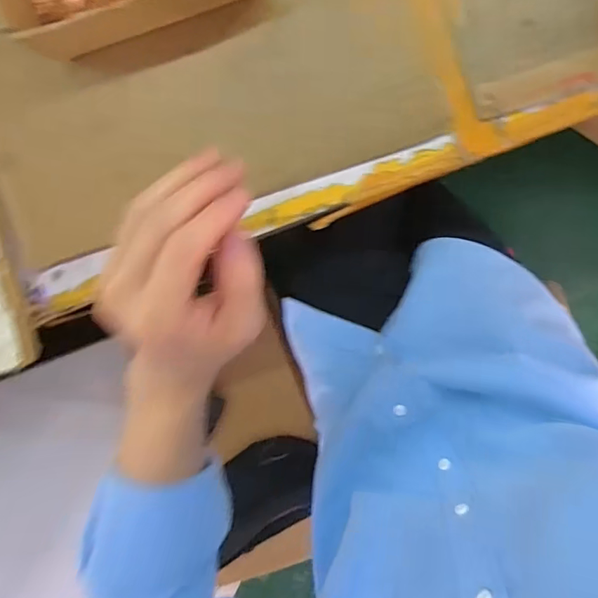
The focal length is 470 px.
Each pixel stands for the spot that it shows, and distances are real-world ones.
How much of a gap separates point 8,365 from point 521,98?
53.1 centimetres

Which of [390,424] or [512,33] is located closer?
[512,33]

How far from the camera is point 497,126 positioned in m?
0.377

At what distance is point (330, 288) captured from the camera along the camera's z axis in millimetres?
622

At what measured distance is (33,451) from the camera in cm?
56.5

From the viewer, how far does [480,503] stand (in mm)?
353

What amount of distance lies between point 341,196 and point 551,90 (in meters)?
0.207

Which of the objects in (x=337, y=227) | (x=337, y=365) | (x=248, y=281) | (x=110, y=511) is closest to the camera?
(x=248, y=281)

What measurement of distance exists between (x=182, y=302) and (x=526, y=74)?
0.340 m

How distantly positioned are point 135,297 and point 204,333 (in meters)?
0.039

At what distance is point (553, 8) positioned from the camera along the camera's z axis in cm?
34.5

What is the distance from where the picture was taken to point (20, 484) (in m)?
0.558

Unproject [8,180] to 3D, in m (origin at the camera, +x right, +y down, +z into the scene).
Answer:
(-0.277, -0.122, 0.498)

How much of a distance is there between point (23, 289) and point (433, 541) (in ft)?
1.415

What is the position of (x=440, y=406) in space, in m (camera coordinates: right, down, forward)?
(0.130, 0.092, 0.423)

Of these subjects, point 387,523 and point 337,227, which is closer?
point 387,523

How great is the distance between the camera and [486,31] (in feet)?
1.197

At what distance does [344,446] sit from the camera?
0.474 m

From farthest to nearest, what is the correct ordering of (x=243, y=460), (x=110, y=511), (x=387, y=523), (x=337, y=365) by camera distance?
(x=243, y=460) → (x=337, y=365) → (x=387, y=523) → (x=110, y=511)

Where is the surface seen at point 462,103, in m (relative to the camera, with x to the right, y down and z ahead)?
(0.144, -0.172, 0.377)

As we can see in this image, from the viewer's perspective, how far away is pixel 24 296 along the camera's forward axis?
1.664 ft

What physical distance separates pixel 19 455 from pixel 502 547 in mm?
475

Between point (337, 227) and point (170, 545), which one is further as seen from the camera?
point (337, 227)
